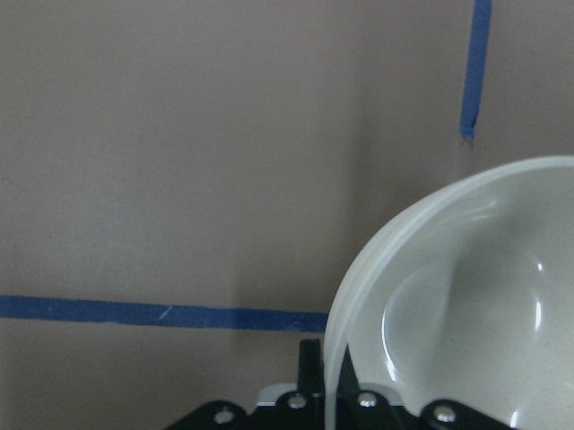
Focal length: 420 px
[request] Give the depth of the surface at x=501, y=374 relative to the camera.
[reply] 8.0 inches
[request] Where along the depth axis is the surface at x=211, y=172, counting from the camera?
[reply] 7.4 inches
[request] From the camera, how far is the surface at x=445, y=88?
[reply] 8.0 inches
